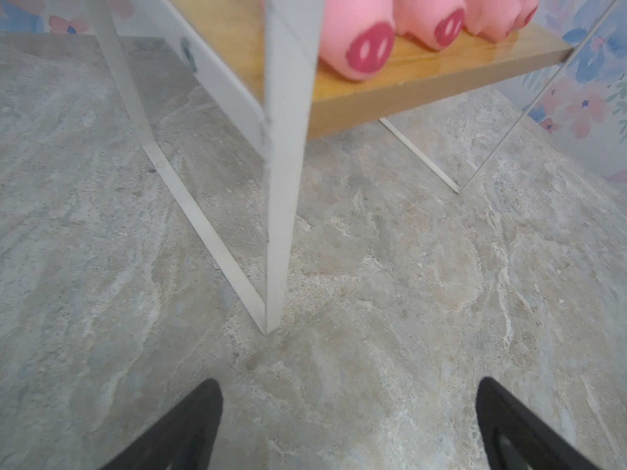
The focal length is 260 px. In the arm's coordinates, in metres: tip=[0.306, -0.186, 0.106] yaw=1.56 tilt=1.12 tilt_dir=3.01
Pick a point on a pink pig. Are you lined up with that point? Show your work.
Pink pig: at (432, 20)
Spot straight below the gripper: (309, 419)
Error right in the image: about 0.014 m
Error up in the image: about 0.108 m
Image right, in the arm's axes = (cos(yaw), sin(yaw)) = (cos(1.56), sin(1.56)) = (0.011, 1.000)
Image up, in the arm's axes = (-sin(yaw), cos(yaw)) = (-1.000, 0.011)
Move = error right * image right + error up * image up = 0.014 * (0.011, 1.000) + 0.108 * (-1.000, 0.011) = (-0.108, 0.015) m
New position = tip + move = (0.306, -0.186) + (-0.108, 0.015) = (0.198, -0.171) m
Distance to move = sqrt((-0.108)^2 + 0.015^2) = 0.109 m
Lined up (within 0.02 m)? 0.109 >= 0.02, so no
